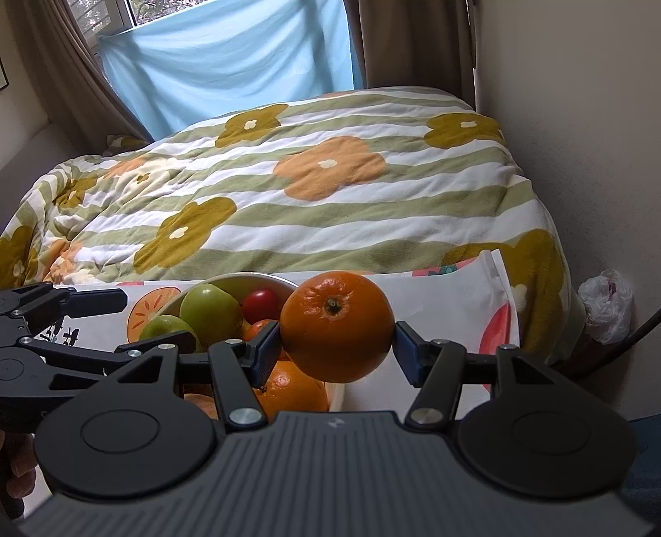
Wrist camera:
Would the NumPy slice img[:, :img.shape[1] // 2] include the green apple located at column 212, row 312?
yes
Suppose a radar at the camera lens pinged once. Would the echo off the green apple arrive before the echo off the large orange located at column 336, row 321?
no
If you guide a person sharing the camera's view toward the green apple by clock directions, with 12 straight ahead, is it closer to 3 o'clock or 9 o'clock?
9 o'clock
Would the green apple need a longer hook than the large orange located at column 336, row 321 to pull it in to the camera?
yes
